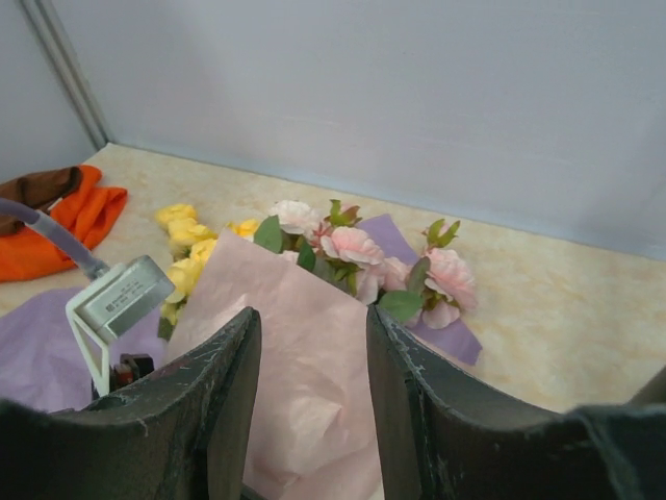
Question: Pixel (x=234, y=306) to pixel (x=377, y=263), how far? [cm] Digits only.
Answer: 15.2

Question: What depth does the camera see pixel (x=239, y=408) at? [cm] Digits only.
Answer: 10.5

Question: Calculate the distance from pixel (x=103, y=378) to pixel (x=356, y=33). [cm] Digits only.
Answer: 43.1

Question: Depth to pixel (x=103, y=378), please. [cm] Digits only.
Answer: 20.9

